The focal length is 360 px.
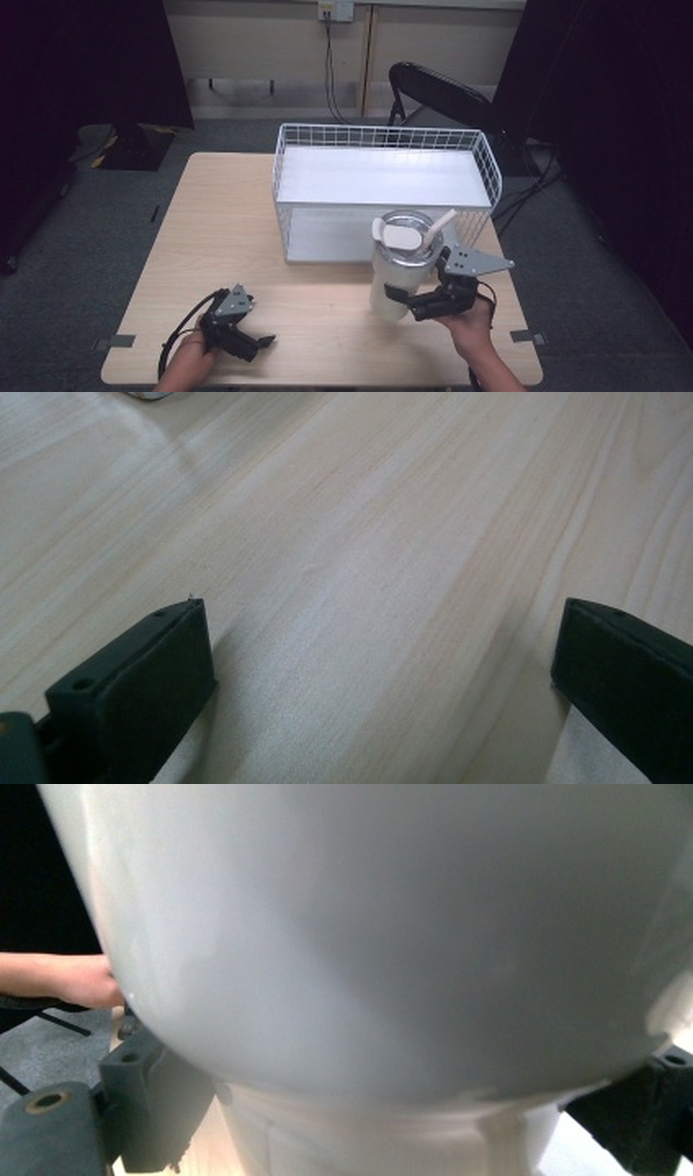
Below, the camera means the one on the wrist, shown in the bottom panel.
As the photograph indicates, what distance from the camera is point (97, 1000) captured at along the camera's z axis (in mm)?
351

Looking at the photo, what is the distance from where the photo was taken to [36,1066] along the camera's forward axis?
1.42 meters

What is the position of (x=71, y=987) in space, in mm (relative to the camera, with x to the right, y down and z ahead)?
(-270, 8, 347)

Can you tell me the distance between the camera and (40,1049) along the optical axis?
58.86 inches

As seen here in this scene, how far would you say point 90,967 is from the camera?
35.0 centimetres

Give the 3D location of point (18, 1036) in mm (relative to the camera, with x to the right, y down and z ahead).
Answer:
(-1453, 253, 1568)

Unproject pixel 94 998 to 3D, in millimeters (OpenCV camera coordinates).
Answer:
(-250, 19, 350)

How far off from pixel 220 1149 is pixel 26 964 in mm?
257

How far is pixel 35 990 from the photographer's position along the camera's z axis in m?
0.34

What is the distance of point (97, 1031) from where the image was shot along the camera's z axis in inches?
61.76

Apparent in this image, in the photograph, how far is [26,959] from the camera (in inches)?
13.29

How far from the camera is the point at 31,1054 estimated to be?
4.833 ft

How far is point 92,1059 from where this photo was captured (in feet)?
4.70
